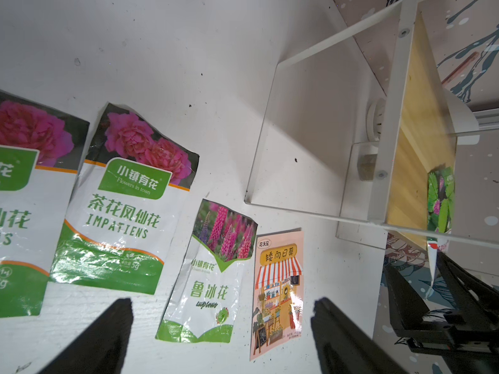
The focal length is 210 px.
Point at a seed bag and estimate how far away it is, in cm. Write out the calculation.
Position in the image: (138, 170)
Edge pixels: (74, 190), (176, 225)
Apparent span = √((176 - 74)² + (225 - 190)²) = 108 px
True span ≈ 9.7 cm
Depth = focal length × true span / apparent span = 210 × 9.7 / 108 = 18.9 cm
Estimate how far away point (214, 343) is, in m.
0.272
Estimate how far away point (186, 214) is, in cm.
24.1
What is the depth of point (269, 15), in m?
0.313
